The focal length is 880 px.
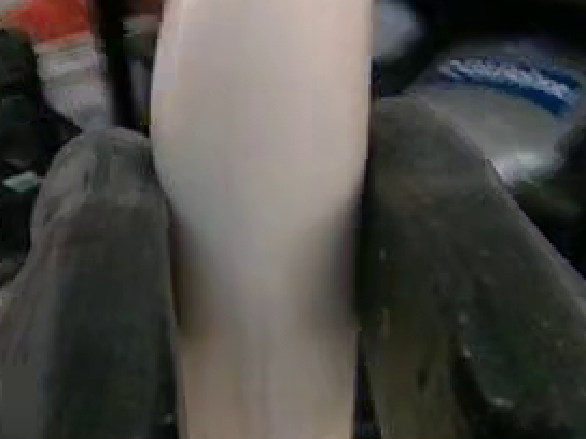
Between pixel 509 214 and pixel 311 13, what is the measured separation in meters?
0.024

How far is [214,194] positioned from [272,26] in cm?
1.6

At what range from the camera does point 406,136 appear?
0.089 meters

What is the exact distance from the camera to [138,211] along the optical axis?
0.237 feet

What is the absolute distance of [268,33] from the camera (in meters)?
0.072

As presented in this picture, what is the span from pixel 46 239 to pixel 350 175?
0.100 ft

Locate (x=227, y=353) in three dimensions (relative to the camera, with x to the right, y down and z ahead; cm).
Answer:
(-0.7, 1.4, 9.3)

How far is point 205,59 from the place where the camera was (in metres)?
0.073

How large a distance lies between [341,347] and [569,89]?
84.9 centimetres

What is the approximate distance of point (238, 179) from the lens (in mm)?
79

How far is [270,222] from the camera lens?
82 millimetres

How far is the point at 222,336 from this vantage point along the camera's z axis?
0.299ft

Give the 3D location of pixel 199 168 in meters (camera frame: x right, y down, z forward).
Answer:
(-0.008, -0.005, 0.077)

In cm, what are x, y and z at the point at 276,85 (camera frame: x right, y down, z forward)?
(-0.1, -1.2, 7.5)

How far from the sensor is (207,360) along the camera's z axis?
0.308ft

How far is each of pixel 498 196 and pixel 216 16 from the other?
30 mm

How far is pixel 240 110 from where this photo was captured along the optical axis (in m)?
0.075

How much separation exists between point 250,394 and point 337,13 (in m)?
0.044
